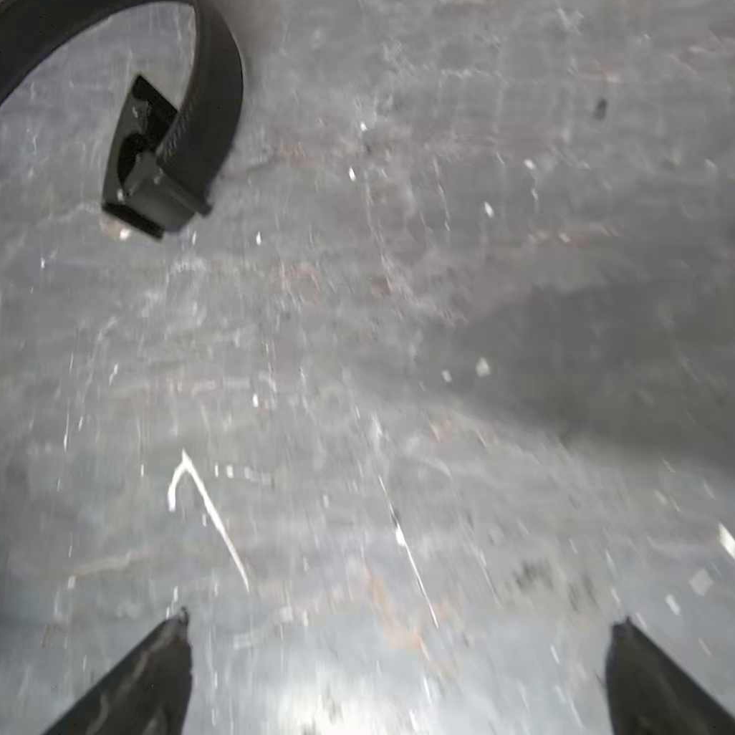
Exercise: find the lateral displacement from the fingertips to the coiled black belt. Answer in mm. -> left: 114
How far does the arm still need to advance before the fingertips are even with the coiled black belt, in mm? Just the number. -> 180
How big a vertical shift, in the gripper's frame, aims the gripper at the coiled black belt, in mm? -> up: 72
